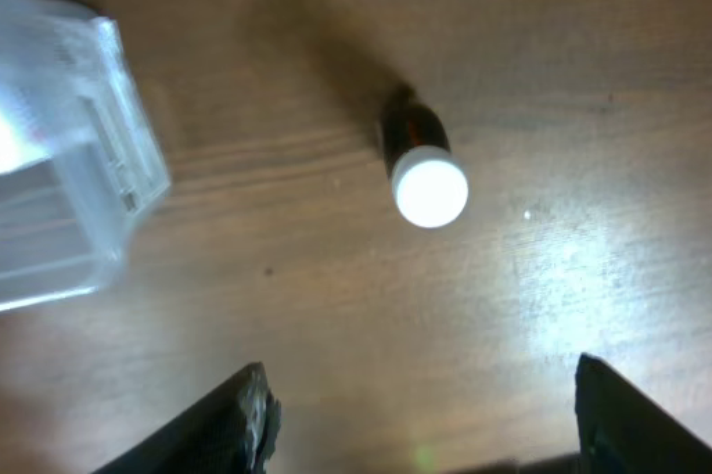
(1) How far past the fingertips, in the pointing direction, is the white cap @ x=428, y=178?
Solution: roughly 100 mm
